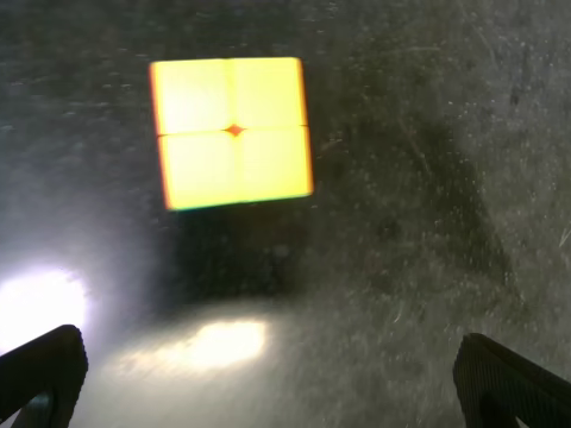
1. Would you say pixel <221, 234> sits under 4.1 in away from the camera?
Nope
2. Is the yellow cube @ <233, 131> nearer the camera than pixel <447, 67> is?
Yep
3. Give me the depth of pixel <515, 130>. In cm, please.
21.4 cm
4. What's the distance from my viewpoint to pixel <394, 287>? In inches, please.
7.8 in
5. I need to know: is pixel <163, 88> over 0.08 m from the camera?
Yep
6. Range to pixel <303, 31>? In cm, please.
18.8 cm
